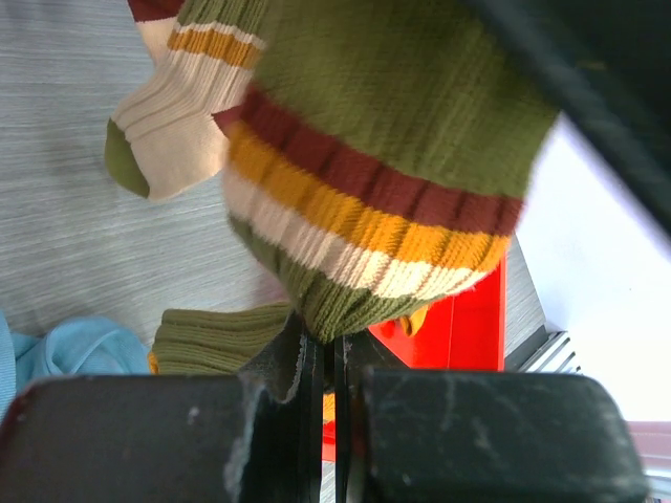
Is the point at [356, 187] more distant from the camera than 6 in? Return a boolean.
False

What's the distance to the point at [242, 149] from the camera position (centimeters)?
10.0 cm or so.

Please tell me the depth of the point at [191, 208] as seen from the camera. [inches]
Looks like 15.8 in.

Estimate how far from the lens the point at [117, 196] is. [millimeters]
Maybe 362 mm.

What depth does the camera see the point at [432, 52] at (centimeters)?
8.0 cm or so.

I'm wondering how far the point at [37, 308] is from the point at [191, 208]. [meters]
About 0.153 m, straight-line.

